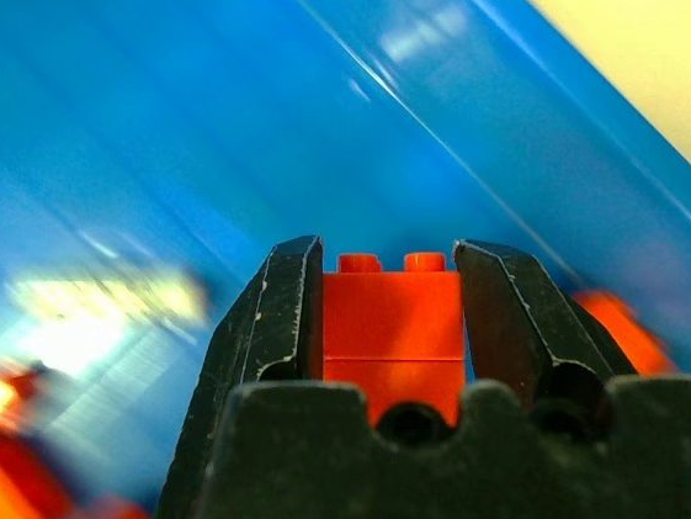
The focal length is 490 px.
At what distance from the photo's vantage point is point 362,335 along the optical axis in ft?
0.35

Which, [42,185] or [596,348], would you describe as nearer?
[596,348]

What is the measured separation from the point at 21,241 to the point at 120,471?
73mm

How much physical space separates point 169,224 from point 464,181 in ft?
0.31

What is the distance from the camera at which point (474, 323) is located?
0.09 meters

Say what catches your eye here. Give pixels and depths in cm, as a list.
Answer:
- orange building block [392, 316]: 10.6 cm

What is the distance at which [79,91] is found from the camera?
0.496ft

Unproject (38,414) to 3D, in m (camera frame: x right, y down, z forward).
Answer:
(-0.085, 0.043, 0.136)

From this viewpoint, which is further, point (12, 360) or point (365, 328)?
point (12, 360)

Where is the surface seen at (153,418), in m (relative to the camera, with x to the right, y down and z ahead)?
(-0.055, 0.045, 0.140)

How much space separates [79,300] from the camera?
0.14 meters

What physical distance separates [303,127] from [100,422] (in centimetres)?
10.6

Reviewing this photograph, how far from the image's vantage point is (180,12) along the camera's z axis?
0.16 m

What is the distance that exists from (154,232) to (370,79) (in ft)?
0.28

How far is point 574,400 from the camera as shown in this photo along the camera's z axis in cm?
6.4

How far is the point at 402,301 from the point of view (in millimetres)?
107

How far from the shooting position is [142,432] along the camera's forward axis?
0.14 m

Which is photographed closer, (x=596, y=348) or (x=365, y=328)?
(x=596, y=348)
